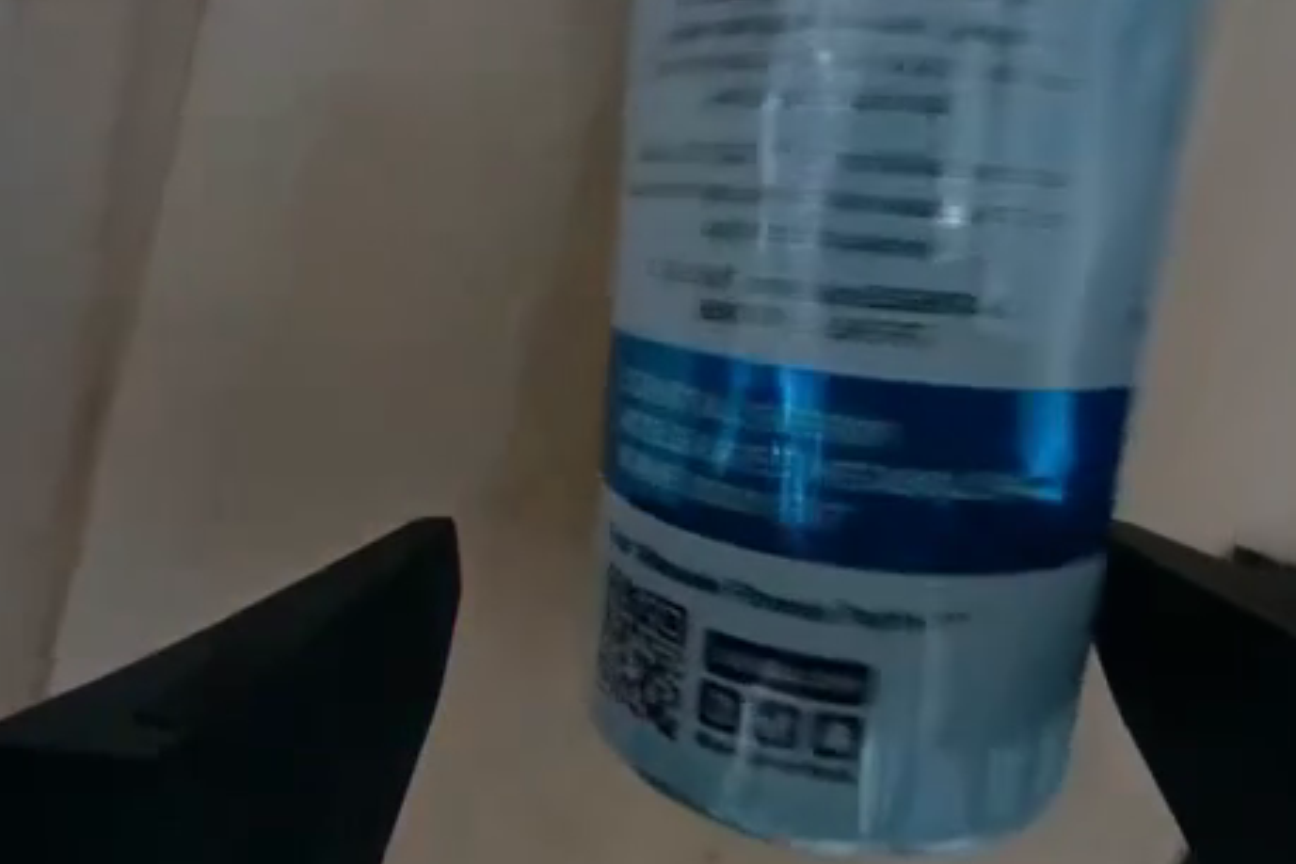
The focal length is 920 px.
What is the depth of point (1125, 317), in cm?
8.3
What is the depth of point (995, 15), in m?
0.072
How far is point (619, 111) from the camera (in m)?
0.122
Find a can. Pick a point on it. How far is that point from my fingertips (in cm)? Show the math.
Where the fingertips would meet: at (791, 565), depth ≈ 11.0 cm
Can: at (916, 46), depth ≈ 7.2 cm
Ahead = object depth - fingertip depth = 7.2 - 11.0 = -3.8 cm
Right of the fingertips ≈ 0.7 cm
Down from the fingertips ≈ -4.8 cm
Total distance = sqrt(ahead^2 + right^2 + down^2) = sqrt((-3.8)^2 + 0.7^2 + (-4.8)^2) = 6.2 cm
